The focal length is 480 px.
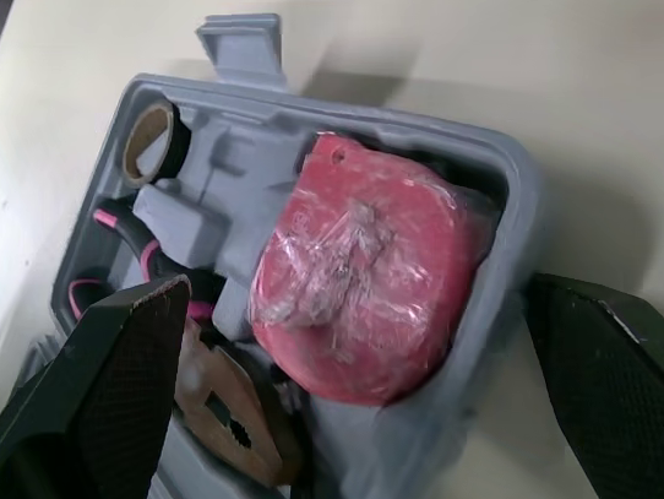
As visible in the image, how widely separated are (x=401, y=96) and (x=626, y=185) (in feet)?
0.19

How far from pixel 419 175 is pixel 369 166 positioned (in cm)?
1.3

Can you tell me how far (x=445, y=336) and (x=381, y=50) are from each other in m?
0.08

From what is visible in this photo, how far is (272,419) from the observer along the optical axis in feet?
0.40

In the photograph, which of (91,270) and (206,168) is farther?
(91,270)

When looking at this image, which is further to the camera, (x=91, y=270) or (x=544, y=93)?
(x=91, y=270)

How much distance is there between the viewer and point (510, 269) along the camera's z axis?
85mm

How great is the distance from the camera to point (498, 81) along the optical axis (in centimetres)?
10.5

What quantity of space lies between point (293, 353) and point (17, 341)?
281mm

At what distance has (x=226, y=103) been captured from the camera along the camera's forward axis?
155mm

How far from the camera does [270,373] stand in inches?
5.16

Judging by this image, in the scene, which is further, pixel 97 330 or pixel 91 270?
pixel 91 270

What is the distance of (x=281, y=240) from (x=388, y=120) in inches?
1.56

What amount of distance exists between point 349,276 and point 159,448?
5.0 cm

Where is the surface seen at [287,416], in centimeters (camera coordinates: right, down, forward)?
(-1.2, 4.4, 12.5)

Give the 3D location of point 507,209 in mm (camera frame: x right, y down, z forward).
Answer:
(31, -7, 86)

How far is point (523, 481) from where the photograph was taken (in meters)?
0.09

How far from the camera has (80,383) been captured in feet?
0.19

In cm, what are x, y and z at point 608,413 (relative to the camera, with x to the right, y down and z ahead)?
(4.1, 2.5, 7.3)

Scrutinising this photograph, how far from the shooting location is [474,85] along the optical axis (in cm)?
10.9

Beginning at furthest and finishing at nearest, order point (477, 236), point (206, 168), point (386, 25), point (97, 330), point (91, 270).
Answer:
point (91, 270) → point (206, 168) → point (386, 25) → point (477, 236) → point (97, 330)

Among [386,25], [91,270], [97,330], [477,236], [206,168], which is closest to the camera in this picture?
[97,330]

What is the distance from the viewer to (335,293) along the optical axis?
106 millimetres
